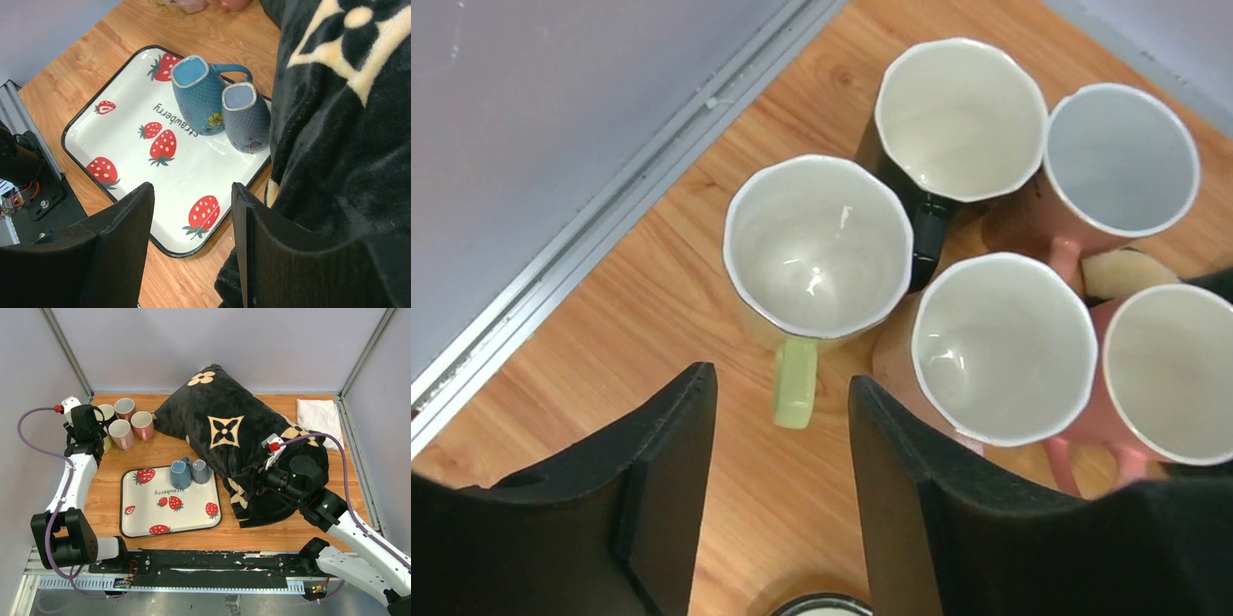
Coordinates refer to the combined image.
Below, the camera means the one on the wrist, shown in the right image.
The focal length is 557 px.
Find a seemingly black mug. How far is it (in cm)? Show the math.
Position in the image: (961, 122)
Endpoints: (878, 96), (984, 199)
Size in pixels = √((984 - 878)² + (199 - 96)²) = 148 px
Real size ≈ 7.0 cm
Depth = focal length × real size / size in pixels = 557 × 7.0 / 148 = 26.3 cm
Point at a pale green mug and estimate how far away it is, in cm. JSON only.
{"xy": [819, 251], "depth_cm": 25.9}
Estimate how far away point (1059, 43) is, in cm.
40.6
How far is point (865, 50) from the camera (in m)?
0.391
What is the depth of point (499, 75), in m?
0.249
